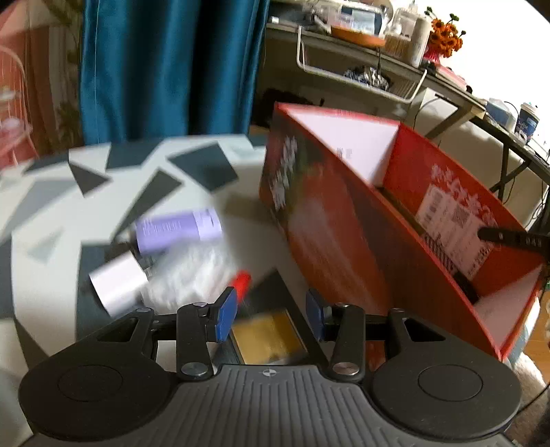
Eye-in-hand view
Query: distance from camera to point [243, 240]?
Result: Approximately 29 centimetres
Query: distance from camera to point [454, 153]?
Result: Approximately 108 centimetres
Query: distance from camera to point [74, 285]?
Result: Approximately 19 centimetres
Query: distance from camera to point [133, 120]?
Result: Approximately 42 centimetres
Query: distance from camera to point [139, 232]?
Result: Approximately 23 centimetres
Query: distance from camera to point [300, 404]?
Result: Approximately 5 centimetres
